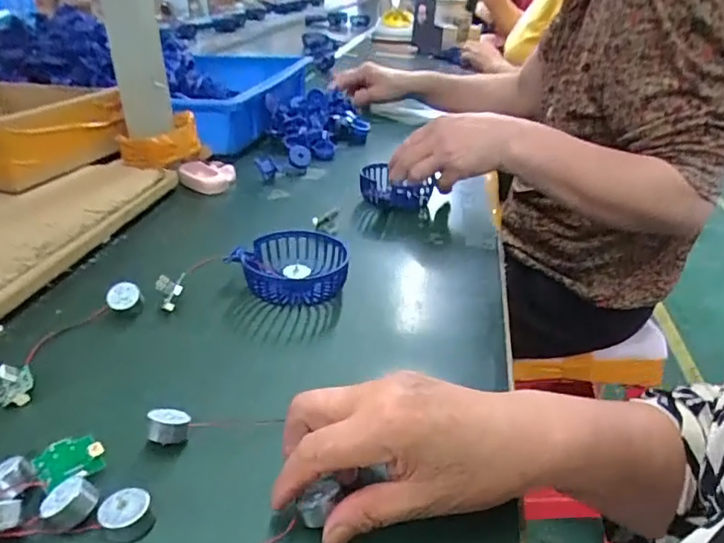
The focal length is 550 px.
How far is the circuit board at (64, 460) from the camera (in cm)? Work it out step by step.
Endpoints: (36, 472), (104, 447)
Actual size ≈ 3.9 cm
Size in the image = sqrt((104 - 36)^2 + (472 - 447)^2) = 72 px
Distance from the camera = focal length * actual size / size in the image = 550 * 3.9 / 72 = 29.8 cm
